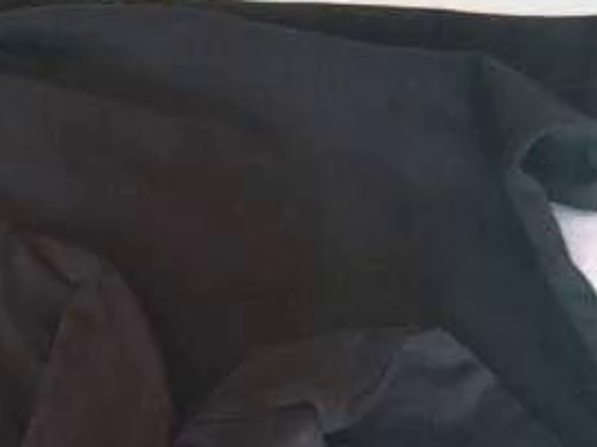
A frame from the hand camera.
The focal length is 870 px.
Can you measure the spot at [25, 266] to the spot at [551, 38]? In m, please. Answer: Estimated: 0.203 m.
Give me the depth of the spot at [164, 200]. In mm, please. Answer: Estimated at 307 mm.
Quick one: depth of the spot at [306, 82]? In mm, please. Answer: 333 mm from the camera.
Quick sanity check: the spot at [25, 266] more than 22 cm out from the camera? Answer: Yes
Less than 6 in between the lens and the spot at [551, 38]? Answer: No
